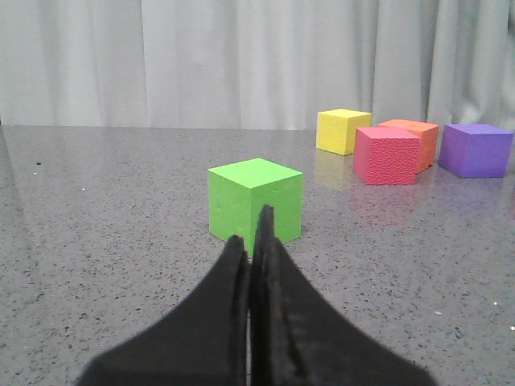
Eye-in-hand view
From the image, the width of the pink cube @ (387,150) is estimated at 7.9 centimeters.
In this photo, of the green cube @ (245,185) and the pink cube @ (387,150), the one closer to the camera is the green cube.
